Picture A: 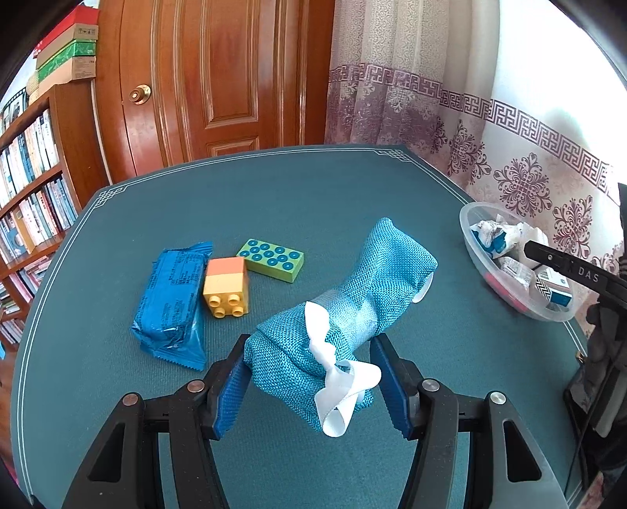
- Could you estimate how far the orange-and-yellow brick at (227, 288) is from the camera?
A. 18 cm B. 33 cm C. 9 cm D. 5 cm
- A
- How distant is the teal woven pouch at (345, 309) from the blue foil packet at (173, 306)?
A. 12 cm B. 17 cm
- A
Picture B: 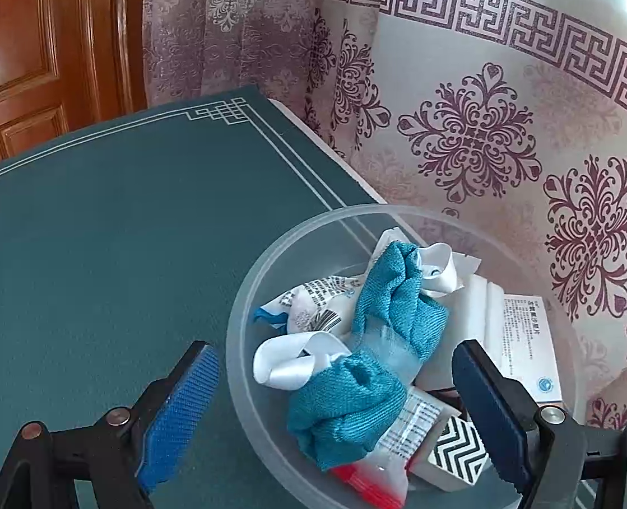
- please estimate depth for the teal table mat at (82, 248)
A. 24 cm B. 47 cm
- A
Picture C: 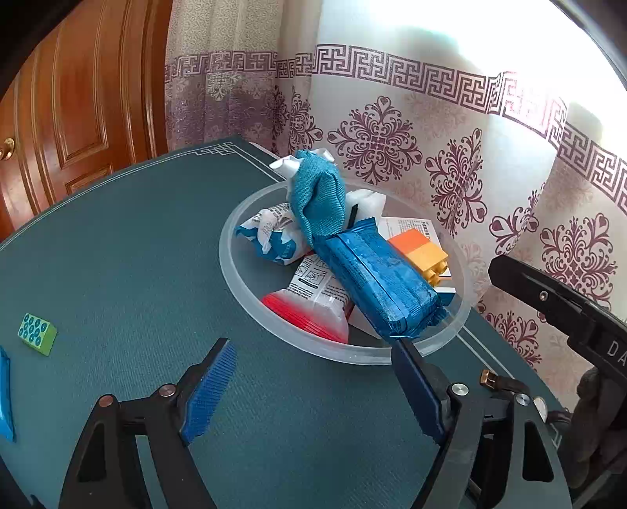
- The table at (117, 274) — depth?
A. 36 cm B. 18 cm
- B
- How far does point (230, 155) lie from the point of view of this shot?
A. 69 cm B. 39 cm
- B
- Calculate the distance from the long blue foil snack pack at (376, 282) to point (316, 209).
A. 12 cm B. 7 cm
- B
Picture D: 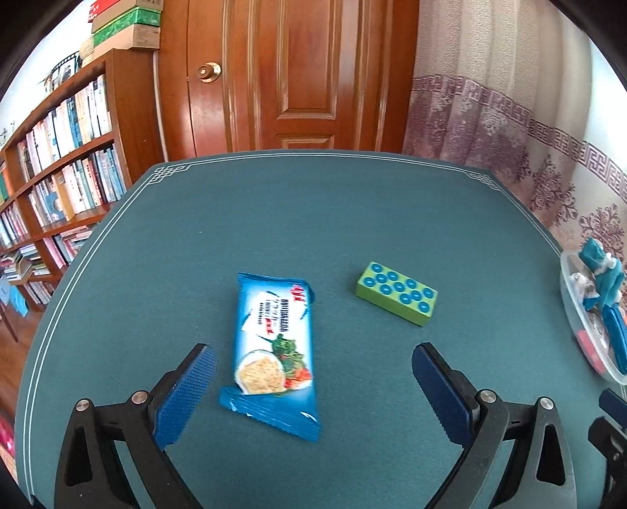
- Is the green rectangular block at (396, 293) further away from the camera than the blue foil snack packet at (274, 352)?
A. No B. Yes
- B
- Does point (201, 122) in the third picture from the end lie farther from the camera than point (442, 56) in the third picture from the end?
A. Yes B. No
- A
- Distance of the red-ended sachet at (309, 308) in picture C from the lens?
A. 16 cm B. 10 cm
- A
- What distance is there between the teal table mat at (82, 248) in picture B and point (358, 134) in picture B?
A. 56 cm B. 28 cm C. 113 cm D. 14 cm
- B
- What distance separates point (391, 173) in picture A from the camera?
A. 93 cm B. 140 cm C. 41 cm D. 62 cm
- C
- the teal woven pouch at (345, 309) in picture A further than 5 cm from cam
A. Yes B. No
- A
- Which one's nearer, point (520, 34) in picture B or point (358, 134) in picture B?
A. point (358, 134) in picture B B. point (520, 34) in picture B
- B
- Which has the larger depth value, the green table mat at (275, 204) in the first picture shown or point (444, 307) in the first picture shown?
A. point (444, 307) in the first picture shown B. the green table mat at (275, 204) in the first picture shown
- B
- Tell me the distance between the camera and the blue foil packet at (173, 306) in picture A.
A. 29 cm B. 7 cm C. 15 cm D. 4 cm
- C
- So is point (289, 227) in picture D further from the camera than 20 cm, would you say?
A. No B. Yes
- B
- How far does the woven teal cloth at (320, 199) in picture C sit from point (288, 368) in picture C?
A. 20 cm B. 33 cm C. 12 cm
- C
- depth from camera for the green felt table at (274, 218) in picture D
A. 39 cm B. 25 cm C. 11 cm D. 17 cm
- B
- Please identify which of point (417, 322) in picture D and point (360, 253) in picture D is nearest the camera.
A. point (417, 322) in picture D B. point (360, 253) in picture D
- A
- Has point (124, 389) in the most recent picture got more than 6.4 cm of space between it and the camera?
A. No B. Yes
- B
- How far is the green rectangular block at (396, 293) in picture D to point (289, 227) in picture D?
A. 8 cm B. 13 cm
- B
